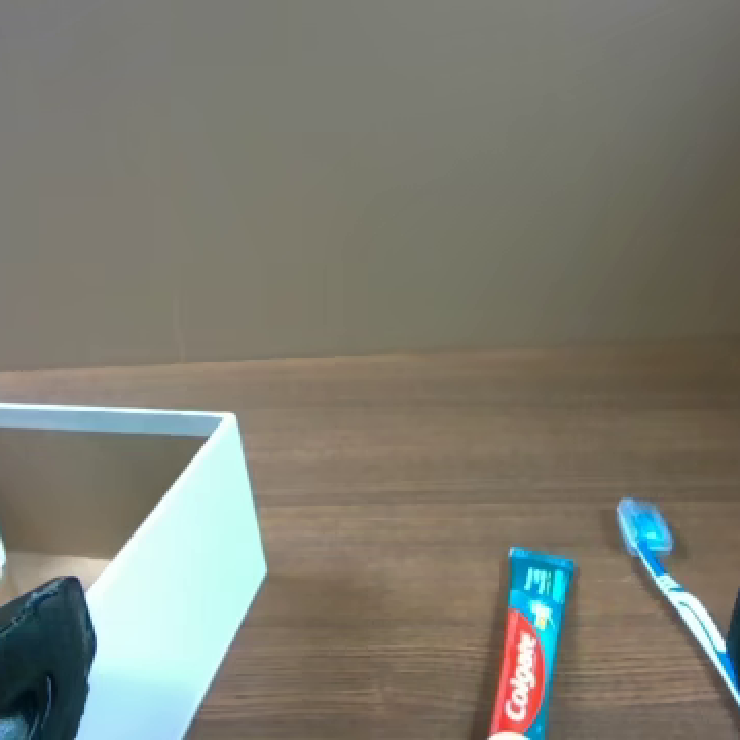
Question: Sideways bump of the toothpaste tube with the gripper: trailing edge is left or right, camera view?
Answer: left

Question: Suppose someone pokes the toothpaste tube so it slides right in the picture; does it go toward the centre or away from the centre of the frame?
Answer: away from the centre

